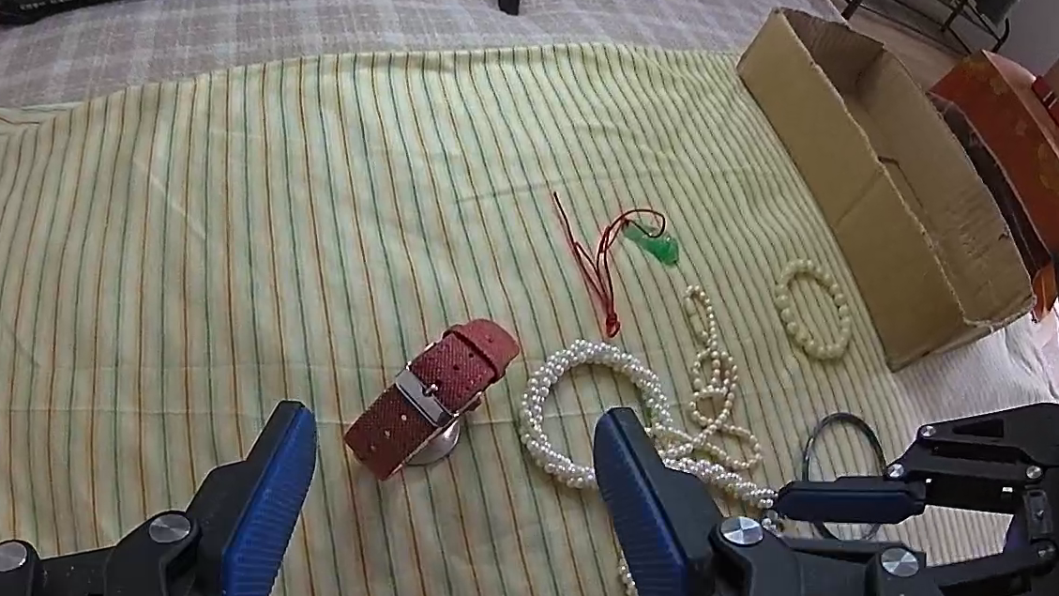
the red-strap watch at (x=445, y=381) width (real): 2.0 centimeters
true distance the red-strap watch at (x=445, y=381) to the cardboard box at (x=918, y=229): 27.2 centimeters
the yellow striped cloth at (x=22, y=322) range from camera: 18.0 centimeters
longest extent of the red-strap watch at (x=445, y=381): 6.0 centimeters
